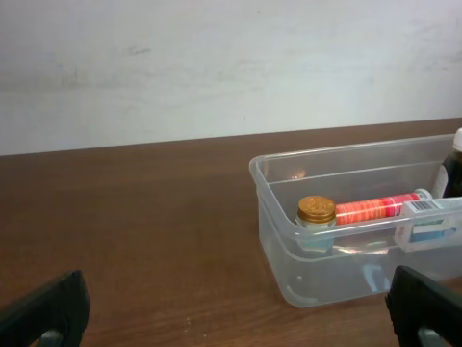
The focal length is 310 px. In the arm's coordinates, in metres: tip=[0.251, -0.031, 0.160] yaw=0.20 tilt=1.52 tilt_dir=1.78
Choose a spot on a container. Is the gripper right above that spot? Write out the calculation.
Container: pixel (318, 280)
Going straight down, the gripper lands: below the image
Error right in the image ≈ 0.064 m
Error up in the image ≈ 0.118 m
Image right, in the arm's axes = (cos(yaw), sin(yaw)) = (cos(0.20), sin(0.20)) = (0.980, 0.199)
Image up, in the arm's axes = (-sin(yaw), cos(yaw)) = (-0.199, 0.980)
Move = error right · image right + error up · image up = 0.064 · (0.980, 0.199) + 0.118 · (-0.199, 0.980) = (0.039, 0.128) m
New position = tip + move = (0.251, -0.031) + (0.039, 0.128) = (0.290, 0.097) m
Distance to move = √(0.039² + 0.128²) = 0.134 m
Lined up (within 0.02 m)? 0.134 ≥ 0.02, so no
